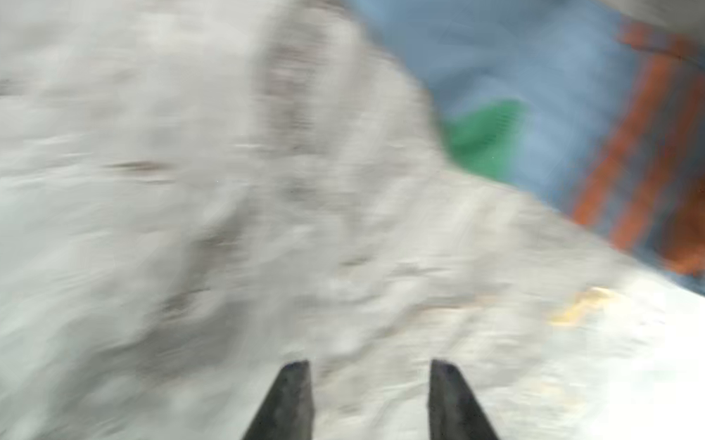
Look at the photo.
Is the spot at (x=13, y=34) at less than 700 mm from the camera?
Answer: Yes.
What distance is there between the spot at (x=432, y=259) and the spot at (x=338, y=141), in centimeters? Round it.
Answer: 8
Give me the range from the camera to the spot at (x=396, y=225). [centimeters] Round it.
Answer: 27
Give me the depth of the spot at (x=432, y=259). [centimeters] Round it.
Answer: 26
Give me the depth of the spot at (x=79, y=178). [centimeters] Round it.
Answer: 35
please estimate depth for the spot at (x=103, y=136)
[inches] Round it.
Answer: 14
